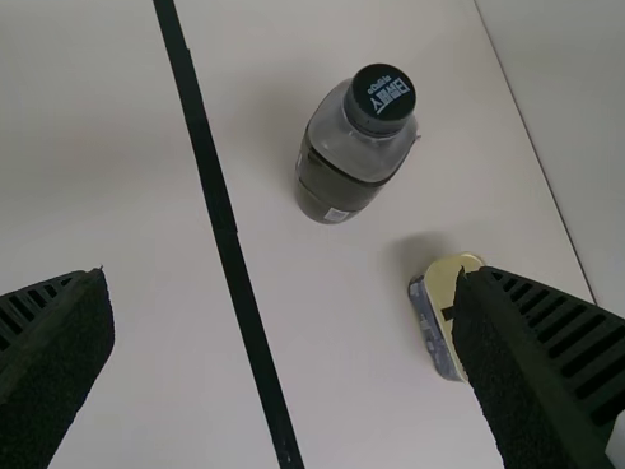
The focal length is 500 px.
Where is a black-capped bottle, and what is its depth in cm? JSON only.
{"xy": [362, 130], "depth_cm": 29.5}
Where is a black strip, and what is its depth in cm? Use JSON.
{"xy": [214, 187], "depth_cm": 42.6}
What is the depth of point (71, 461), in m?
0.36
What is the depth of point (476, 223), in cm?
46.2
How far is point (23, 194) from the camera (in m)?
0.40
